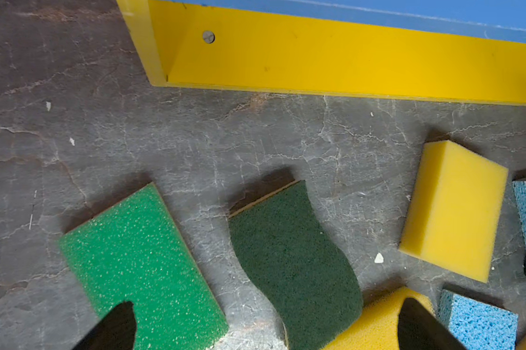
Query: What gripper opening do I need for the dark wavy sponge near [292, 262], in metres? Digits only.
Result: 0.068
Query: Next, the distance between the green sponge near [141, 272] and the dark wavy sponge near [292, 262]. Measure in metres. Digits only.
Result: 0.107
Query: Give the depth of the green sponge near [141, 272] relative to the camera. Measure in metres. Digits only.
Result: 0.217
